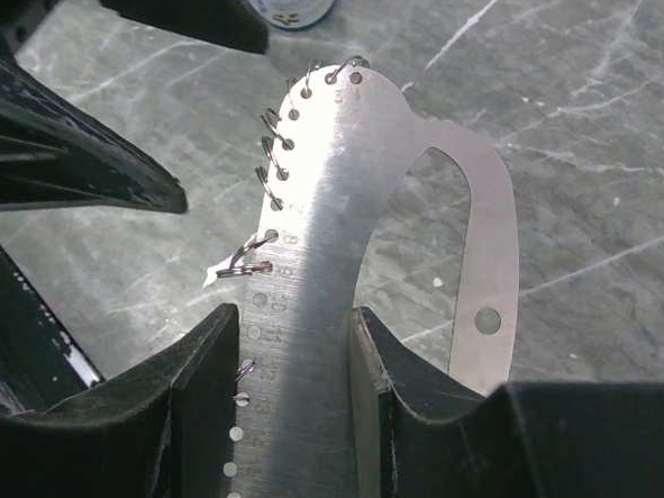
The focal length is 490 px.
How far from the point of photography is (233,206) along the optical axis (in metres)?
0.36

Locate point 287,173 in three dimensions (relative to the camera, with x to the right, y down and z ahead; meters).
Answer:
(-0.014, -0.024, 0.154)

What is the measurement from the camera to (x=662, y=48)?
345 mm

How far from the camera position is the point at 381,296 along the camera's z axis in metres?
0.34

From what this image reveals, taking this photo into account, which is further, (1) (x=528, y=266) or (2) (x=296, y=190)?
(1) (x=528, y=266)

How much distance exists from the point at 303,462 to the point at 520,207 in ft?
0.84

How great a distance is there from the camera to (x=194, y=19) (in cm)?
19.7

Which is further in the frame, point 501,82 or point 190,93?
point 190,93

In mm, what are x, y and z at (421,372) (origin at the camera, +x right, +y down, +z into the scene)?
(17, 23, 91)

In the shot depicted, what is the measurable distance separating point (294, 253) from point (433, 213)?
8.38 inches

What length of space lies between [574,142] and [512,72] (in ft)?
0.22

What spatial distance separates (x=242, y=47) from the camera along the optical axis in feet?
0.67

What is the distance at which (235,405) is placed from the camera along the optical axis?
13.8 cm

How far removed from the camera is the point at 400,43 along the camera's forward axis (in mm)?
368

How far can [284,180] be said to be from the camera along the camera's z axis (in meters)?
0.15

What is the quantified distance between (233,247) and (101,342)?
123 millimetres

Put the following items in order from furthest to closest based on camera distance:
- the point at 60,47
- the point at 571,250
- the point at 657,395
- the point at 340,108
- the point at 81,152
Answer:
the point at 60,47
the point at 571,250
the point at 340,108
the point at 81,152
the point at 657,395

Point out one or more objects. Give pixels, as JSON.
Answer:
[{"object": "keyring", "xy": [276, 159]}, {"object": "small blue-patterned jar", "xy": [293, 2]}]
